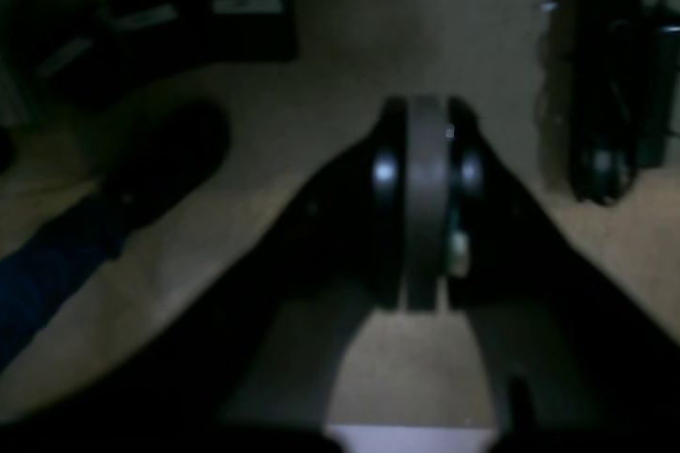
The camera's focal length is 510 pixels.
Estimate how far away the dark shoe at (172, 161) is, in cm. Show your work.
True span ≈ 16.5 cm
Endpoints: (124, 210), (222, 112)
Span in pixels = sqrt((222 - 124)^2 + (210 - 112)^2) = 139 px
Distance from the camera = focal length * true span / span in pixels = 510 * 16.5 / 139 = 60.5 cm
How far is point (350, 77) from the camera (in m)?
0.640
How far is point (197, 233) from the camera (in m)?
0.773
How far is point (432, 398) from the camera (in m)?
0.829
